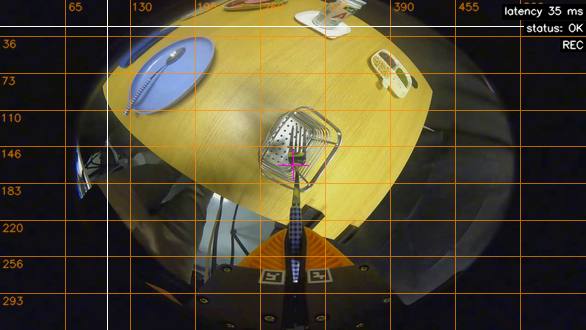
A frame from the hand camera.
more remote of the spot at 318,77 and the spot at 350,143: the spot at 350,143
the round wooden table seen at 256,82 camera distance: 211 mm
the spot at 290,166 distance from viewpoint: 281 mm
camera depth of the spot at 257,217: 1075 mm
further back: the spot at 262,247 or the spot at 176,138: the spot at 176,138
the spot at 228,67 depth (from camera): 184 mm
